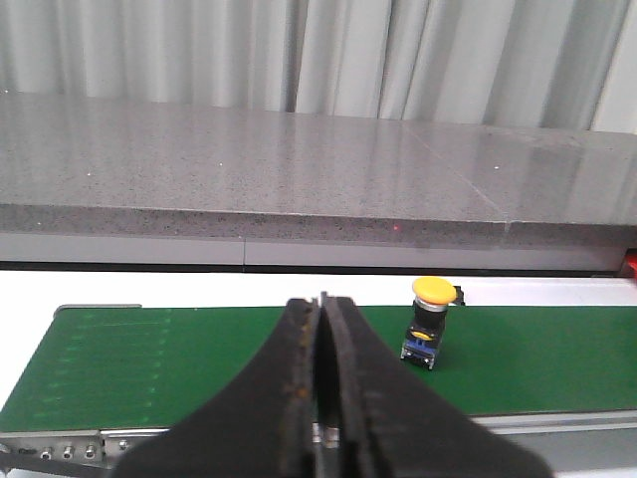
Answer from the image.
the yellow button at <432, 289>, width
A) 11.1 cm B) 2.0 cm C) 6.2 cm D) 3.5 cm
D

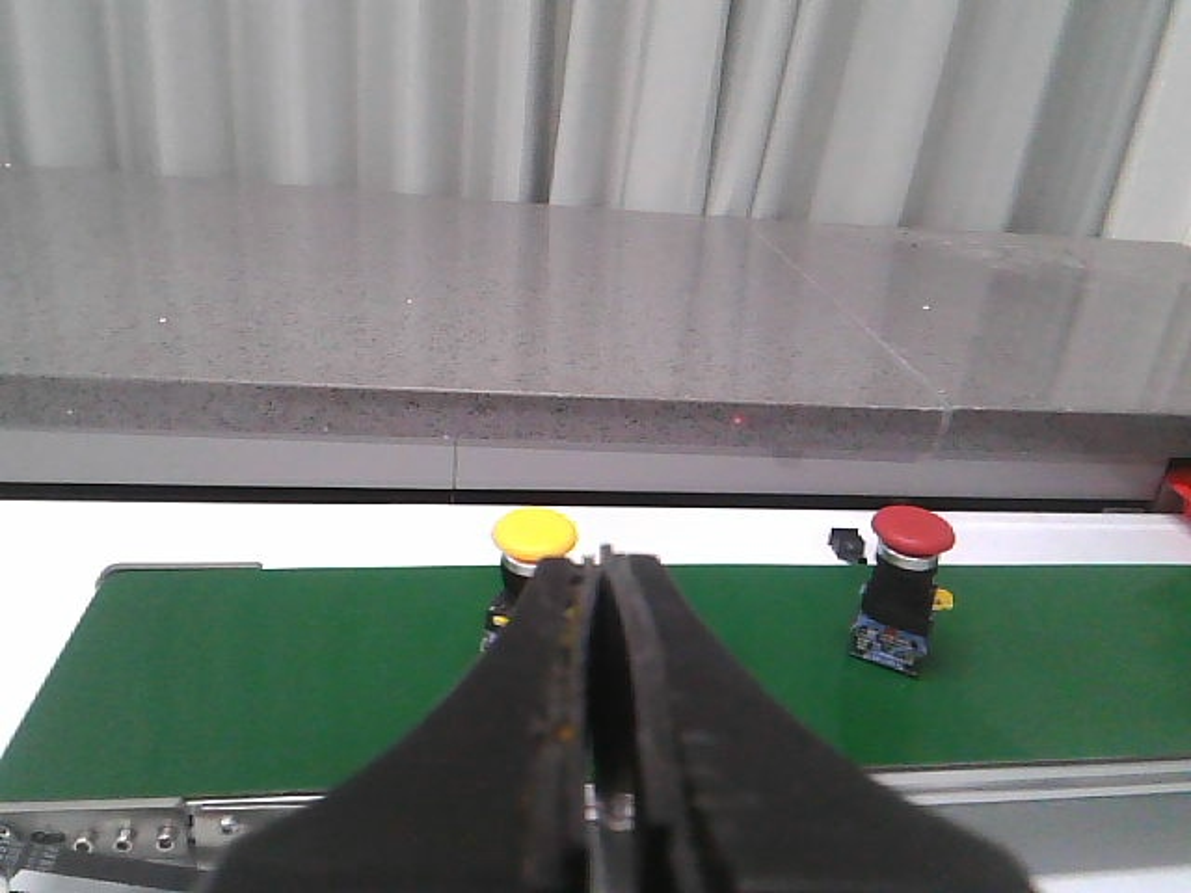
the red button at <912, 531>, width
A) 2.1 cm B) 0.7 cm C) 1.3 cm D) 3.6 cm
D

